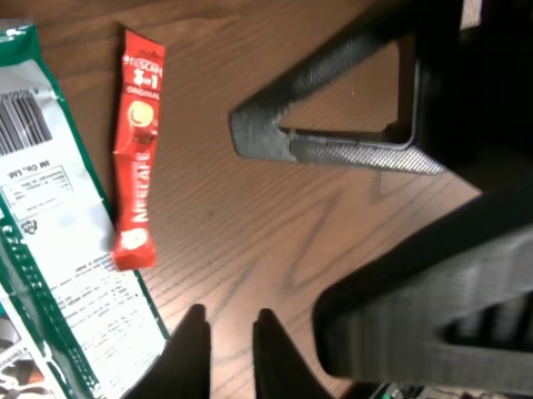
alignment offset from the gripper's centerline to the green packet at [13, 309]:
12.7 centimeters to the left, then 7.4 centimeters down
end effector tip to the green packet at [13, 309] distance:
16.9 centimeters
